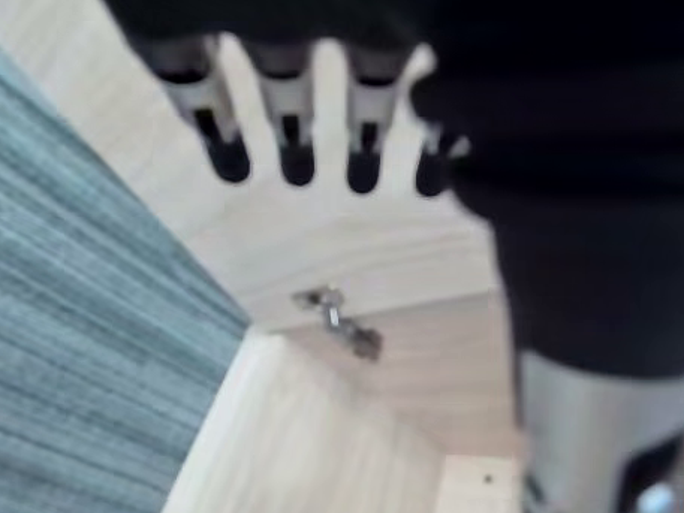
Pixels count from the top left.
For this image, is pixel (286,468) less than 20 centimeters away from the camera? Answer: No
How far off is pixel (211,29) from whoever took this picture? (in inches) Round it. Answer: Around 3 inches.
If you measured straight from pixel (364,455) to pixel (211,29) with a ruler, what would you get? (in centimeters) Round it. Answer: 54 centimeters or so.
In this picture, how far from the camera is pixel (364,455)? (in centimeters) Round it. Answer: It's 54 centimeters away.
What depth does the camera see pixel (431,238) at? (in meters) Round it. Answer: Roughly 0.31 meters.
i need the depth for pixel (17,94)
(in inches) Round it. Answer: It's 17 inches away.
